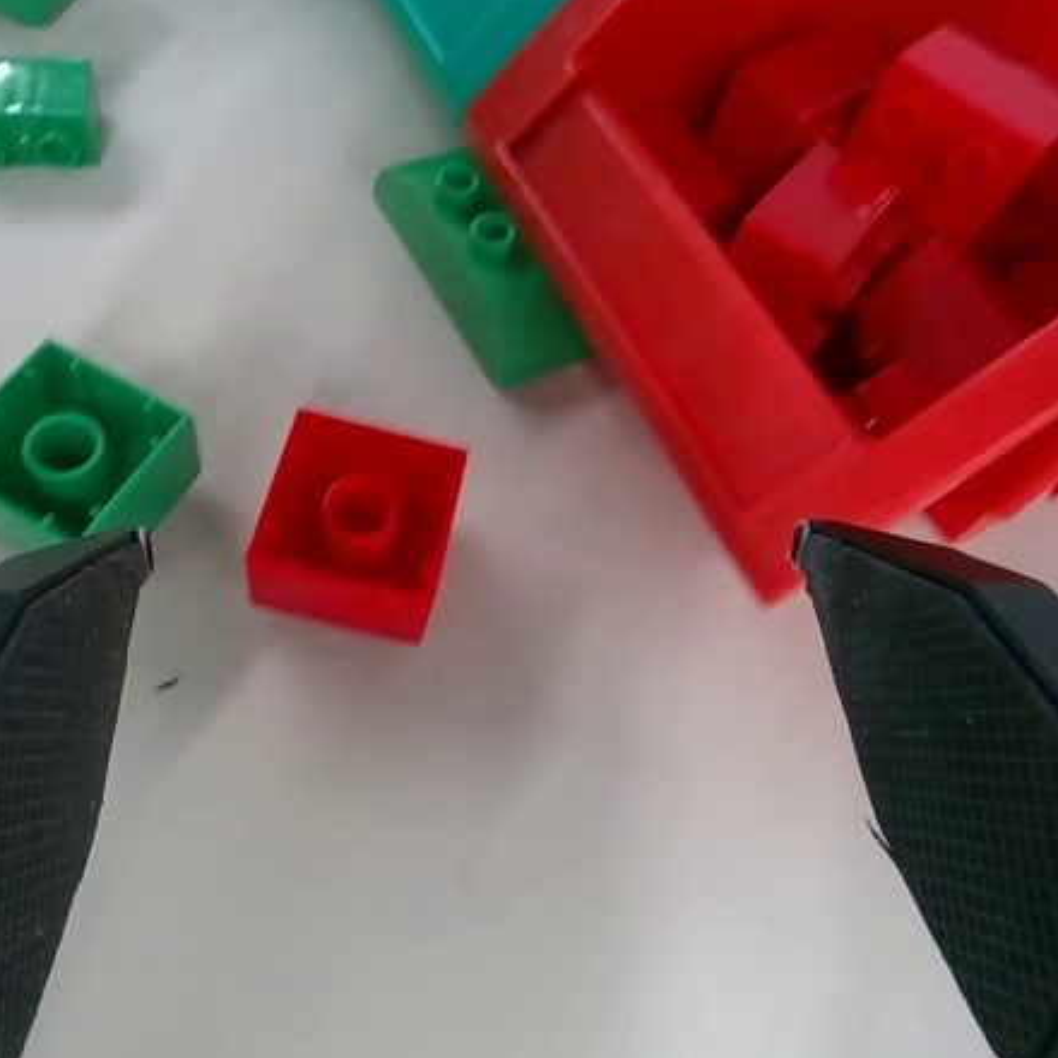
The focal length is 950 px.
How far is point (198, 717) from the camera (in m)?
0.165
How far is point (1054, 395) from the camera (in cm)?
13.1
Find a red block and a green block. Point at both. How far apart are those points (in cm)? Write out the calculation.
Red block: pixel (347, 551), depth ≈ 15.8 cm
Green block: pixel (70, 455), depth ≈ 16.3 cm
Gap in the image plane ≈ 5.1 cm
Depth gap = 16.3 - 15.8 = 0.5 cm
Total distance = √(gap in the image plane² + depth gap²) = √(5.1² + 0.5²) = 5.1 cm
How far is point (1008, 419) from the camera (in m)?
0.134
